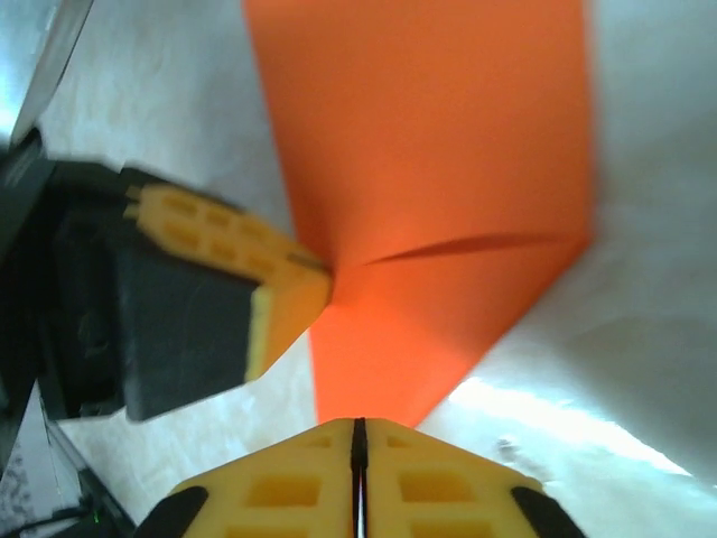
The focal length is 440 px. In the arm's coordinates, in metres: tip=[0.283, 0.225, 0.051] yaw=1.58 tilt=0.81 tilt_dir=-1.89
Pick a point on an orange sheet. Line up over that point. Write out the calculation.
Orange sheet: at (431, 118)
Going straight down, the gripper lands at: (465, 378)
Offset right in the image ~ -0.012 m
Offset up in the image ~ 0.069 m
Image right, in the arm's axes = (cos(yaw), sin(yaw)) = (cos(1.58), sin(1.58)) = (-0.009, 1.000)
Image up, in the arm's axes = (-sin(yaw), cos(yaw)) = (-1.000, -0.009)
Move = offset right * image right + offset up * image up = -0.012 * (-0.009, 1.000) + 0.069 * (-1.000, -0.009) = (-0.069, -0.013) m
Goal = tip + move = (0.283, 0.225) + (-0.069, -0.013) = (0.214, 0.212) m
Distance to move = sqrt((-0.069)**2 + (-0.013)**2) = 0.070 m
Lined up to begin with (within 0.02 m)? 0.070 >= 0.02, so no
